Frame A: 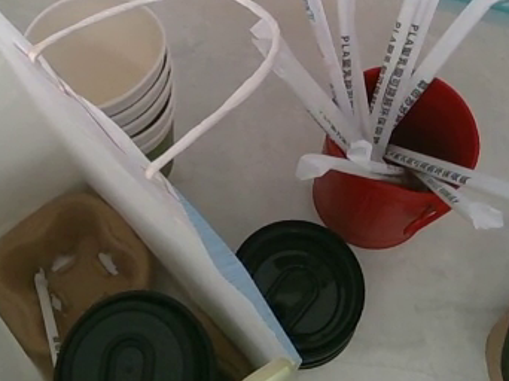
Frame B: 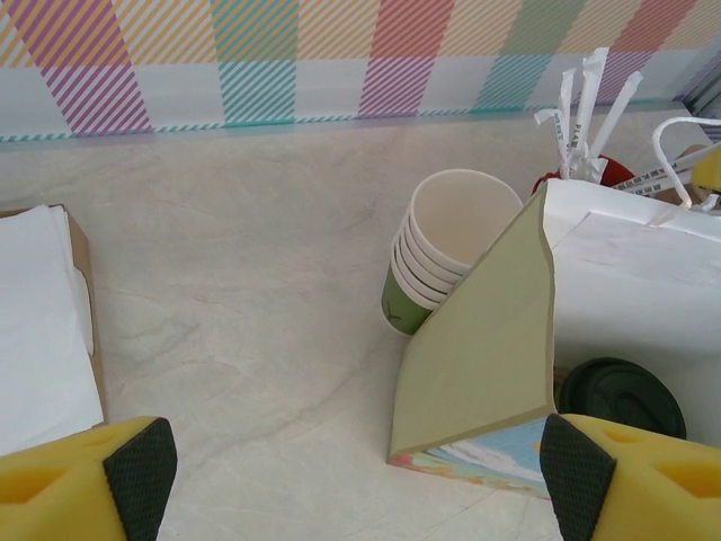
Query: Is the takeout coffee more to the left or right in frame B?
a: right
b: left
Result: a
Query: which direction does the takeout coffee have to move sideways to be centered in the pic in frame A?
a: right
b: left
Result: a
